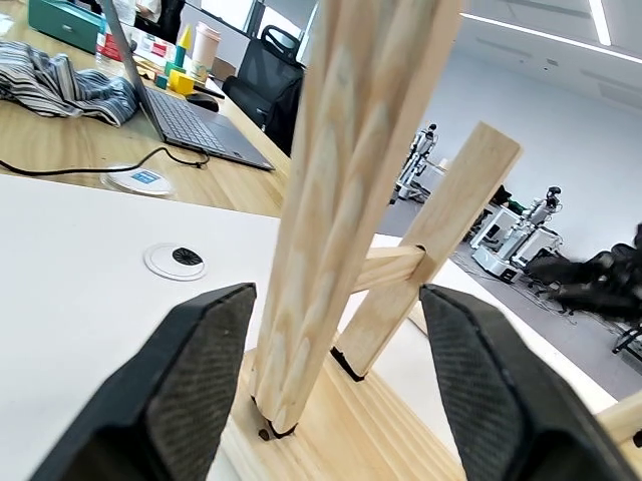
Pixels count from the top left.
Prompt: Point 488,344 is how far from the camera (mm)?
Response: approx. 62 millimeters

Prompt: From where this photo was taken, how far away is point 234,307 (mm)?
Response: approx. 82 millimeters

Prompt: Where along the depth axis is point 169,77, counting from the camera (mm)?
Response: approx. 901 millimeters

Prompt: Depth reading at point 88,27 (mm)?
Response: approx. 784 millimeters

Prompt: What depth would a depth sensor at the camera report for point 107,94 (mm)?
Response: approx. 574 millimeters

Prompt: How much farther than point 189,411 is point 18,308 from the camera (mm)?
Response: approx. 153 millimeters

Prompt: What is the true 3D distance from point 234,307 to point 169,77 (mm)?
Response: approx. 1094 millimeters

